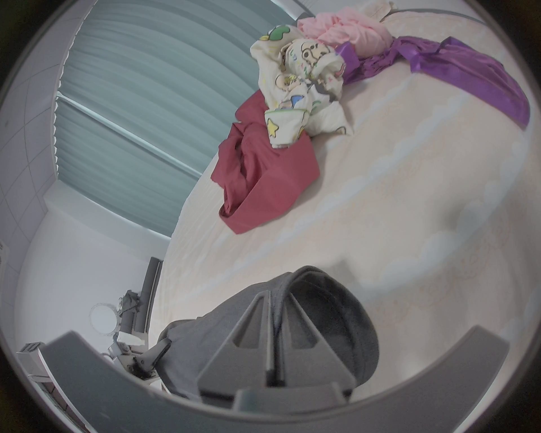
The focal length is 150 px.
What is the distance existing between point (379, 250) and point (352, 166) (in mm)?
81

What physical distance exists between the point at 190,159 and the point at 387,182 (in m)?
1.753

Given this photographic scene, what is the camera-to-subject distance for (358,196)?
0.108 metres

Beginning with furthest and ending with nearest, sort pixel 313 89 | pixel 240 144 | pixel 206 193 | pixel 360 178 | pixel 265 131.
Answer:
pixel 206 193, pixel 240 144, pixel 265 131, pixel 313 89, pixel 360 178

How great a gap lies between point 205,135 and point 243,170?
4.657 feet

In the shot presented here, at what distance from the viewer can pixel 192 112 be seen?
42.38 inches

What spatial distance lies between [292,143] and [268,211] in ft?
0.259

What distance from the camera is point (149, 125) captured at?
104.3 centimetres

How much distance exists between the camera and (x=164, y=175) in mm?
1491

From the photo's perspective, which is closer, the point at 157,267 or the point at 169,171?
the point at 169,171

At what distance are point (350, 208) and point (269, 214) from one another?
0.085 meters

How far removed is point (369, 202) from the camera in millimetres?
99

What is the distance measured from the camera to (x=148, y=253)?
6.297 ft

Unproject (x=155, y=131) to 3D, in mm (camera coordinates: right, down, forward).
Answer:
(-1159, -862, 1114)

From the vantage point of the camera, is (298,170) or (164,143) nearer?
(298,170)

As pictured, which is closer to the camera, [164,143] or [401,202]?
[401,202]

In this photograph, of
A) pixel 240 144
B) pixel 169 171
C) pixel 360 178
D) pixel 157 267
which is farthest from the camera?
pixel 157 267

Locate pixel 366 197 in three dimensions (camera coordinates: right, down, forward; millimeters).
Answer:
(76, -16, 102)

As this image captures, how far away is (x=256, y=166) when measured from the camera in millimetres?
216

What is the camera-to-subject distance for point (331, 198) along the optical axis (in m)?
0.128

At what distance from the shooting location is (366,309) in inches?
2.83

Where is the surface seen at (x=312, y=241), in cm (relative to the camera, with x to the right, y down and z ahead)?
(3.7, 2.1, 12.6)

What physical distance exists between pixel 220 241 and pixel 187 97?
1.466 m
